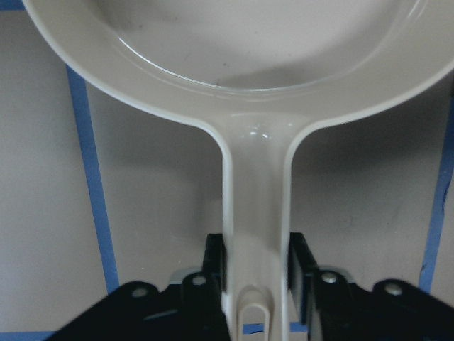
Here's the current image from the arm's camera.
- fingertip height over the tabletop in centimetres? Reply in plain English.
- I'd estimate 7.2 centimetres.
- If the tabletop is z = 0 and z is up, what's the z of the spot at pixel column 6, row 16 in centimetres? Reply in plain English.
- It's 0.0 centimetres up.
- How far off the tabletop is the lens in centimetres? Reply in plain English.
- The camera is at 21.2 centimetres.
